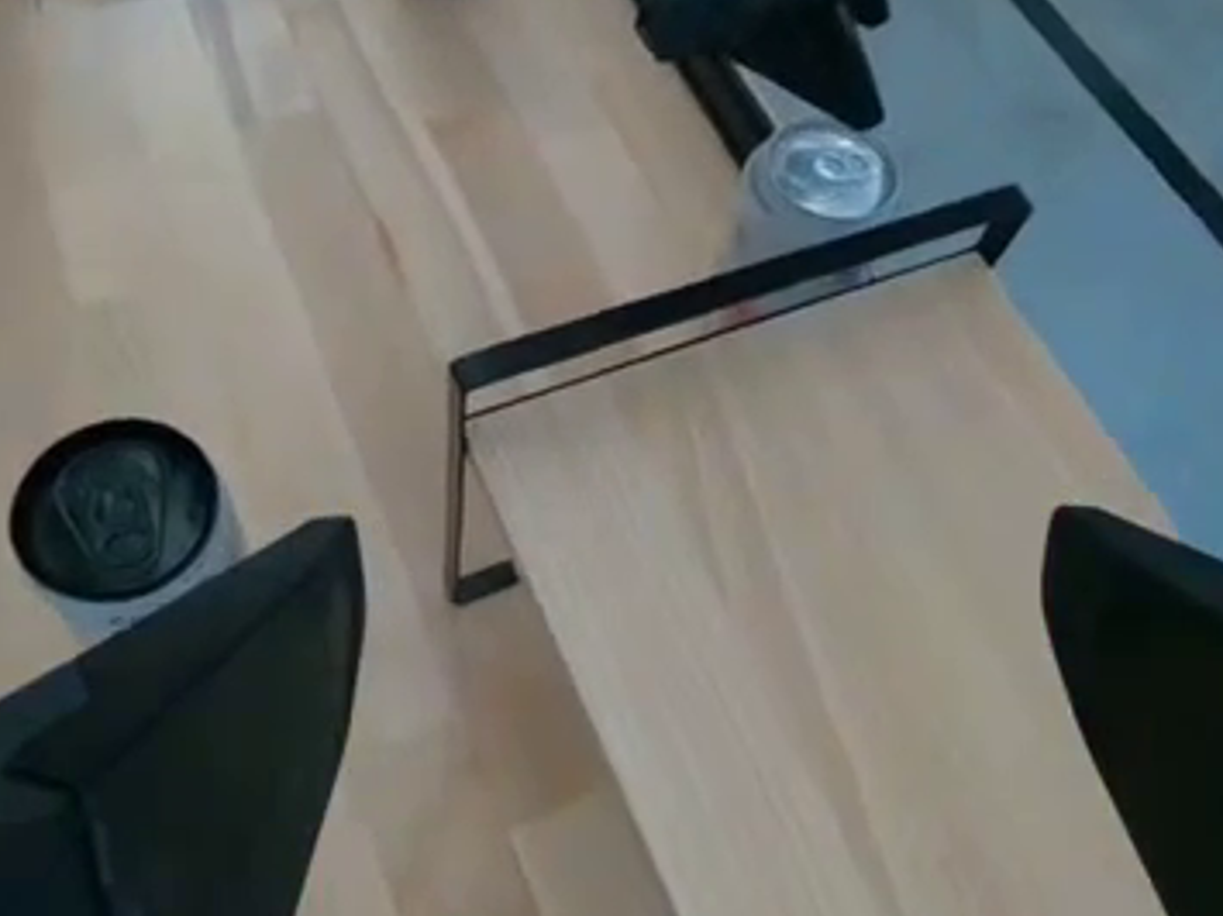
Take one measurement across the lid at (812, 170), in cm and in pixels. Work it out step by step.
True size ≈ 5.6 cm
Edge pixels: (752, 170), (893, 170)
Apparent size = 893 − 752 = 141 px
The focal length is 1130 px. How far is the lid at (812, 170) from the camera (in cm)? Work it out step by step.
Depth = focal length × true size / apparent size = 1130 × 5.6 / 141 = 44.9 cm
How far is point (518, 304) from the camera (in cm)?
53.4
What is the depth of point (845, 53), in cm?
36.7
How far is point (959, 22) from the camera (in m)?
1.90
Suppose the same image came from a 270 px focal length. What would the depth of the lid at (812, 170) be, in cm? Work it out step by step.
Depth = focal length × true size / apparent size = 270 × 5.6 / 141 = 10.7 cm
